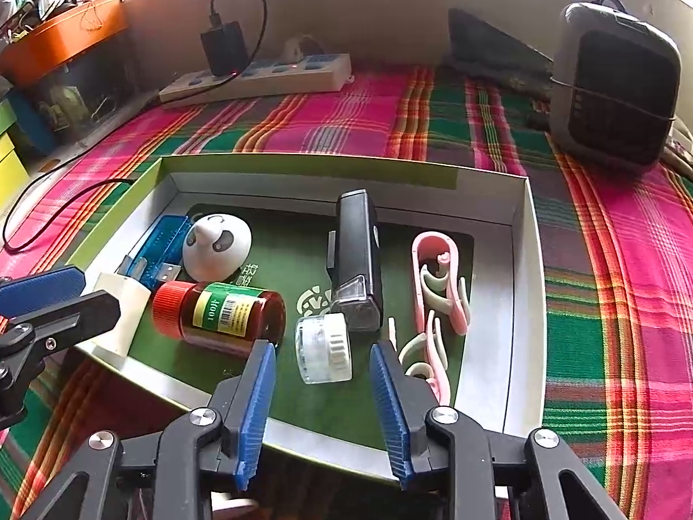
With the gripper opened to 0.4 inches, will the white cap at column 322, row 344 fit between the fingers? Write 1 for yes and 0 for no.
0
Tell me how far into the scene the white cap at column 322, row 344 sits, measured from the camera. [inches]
4.9 inches.
